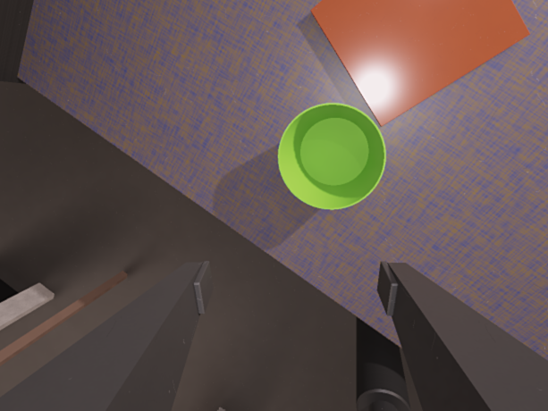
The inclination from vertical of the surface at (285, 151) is 13°.
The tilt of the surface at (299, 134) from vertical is 13°.
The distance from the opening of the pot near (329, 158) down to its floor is 0.068 metres.
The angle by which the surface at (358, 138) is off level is 0°.
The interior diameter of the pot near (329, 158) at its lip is 0.129 metres.
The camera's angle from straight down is 23°.
